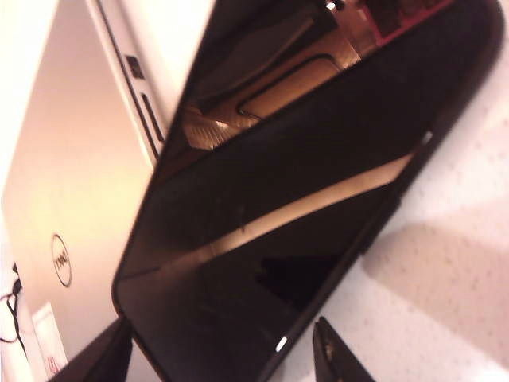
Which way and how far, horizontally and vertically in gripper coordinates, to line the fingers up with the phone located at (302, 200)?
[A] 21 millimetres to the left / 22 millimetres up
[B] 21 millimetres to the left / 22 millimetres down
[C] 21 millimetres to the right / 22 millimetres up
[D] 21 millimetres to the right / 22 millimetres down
C
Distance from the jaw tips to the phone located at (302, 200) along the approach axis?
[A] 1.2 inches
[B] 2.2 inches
A
